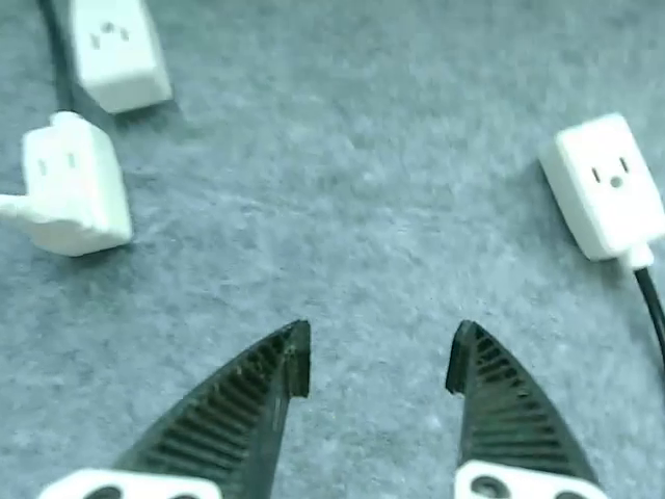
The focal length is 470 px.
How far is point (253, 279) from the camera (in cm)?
18.8
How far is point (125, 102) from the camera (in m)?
0.20
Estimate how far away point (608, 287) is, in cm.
18.8
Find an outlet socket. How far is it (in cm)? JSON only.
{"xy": [608, 187], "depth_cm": 17.3}
